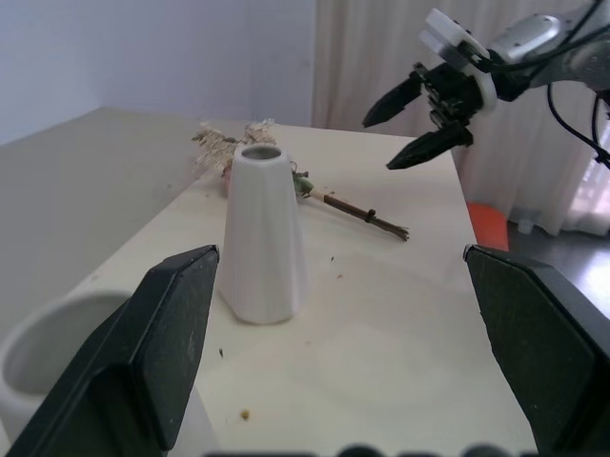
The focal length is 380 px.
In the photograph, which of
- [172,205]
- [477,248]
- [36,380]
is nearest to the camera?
[477,248]

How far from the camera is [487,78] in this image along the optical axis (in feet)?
1.14

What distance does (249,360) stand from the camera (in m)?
0.30

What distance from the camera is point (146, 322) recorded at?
0.06 m

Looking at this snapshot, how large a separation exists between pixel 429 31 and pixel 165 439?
38.5 cm

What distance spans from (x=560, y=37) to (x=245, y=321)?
0.40 meters

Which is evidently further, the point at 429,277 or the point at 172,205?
the point at 172,205

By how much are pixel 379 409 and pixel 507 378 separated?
20.3 centimetres

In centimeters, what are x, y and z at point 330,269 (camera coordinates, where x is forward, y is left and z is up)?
(39.4, -2.6, -4.2)

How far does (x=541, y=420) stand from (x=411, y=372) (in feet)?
0.76

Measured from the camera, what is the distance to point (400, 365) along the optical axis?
0.29 metres

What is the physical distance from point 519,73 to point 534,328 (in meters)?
0.36

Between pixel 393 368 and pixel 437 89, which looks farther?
pixel 437 89

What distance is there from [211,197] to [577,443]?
1.677 feet

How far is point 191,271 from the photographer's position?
0.08m

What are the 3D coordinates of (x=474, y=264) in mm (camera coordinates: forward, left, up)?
(99, -45, -9)

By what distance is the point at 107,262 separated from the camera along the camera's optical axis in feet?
1.33

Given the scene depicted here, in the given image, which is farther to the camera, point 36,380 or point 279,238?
point 279,238

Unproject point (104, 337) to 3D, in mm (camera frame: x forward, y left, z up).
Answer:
(63, 34, -18)

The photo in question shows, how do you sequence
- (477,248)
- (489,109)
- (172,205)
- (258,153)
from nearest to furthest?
(477,248) → (258,153) → (489,109) → (172,205)

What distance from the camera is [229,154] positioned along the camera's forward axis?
19.00 inches

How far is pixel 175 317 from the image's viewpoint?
0.237 feet

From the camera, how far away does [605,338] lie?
0.197 feet
